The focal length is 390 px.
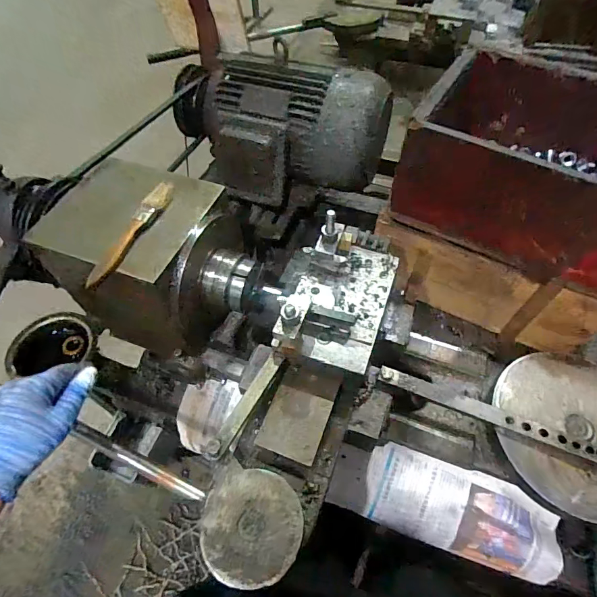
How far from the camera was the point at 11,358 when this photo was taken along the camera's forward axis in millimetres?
624

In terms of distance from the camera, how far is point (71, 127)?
0.845 m

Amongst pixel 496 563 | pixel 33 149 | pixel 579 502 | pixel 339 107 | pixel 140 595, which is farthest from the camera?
pixel 140 595

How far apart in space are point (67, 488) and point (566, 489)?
1394 millimetres

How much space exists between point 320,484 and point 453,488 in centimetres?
20.6

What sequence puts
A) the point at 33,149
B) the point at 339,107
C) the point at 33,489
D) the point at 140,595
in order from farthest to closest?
the point at 33,489 → the point at 140,595 → the point at 33,149 → the point at 339,107

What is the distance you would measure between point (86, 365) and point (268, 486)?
233mm

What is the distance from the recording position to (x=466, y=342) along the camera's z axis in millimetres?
683

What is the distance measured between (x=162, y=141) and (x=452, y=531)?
32.32 inches

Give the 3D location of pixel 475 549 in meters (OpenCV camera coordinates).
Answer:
(0.226, 0.320, 0.502)

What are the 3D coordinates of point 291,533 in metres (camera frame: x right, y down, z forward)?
(-0.007, 0.224, 0.374)

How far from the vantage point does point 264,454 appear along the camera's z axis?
1.486ft

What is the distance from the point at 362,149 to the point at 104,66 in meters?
0.674

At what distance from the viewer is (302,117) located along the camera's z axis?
0.634 meters

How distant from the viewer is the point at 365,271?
0.517m

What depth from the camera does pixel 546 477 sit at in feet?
1.391

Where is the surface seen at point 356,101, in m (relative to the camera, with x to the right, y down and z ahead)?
(0.091, -0.306, 0.611)

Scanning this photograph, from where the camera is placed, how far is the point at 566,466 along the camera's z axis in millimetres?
425

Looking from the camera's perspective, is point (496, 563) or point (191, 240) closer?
point (191, 240)

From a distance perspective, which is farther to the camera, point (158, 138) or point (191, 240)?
point (158, 138)

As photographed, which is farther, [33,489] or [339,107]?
[33,489]

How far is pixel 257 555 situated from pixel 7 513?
1.184 metres

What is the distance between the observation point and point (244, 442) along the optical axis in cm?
45.2
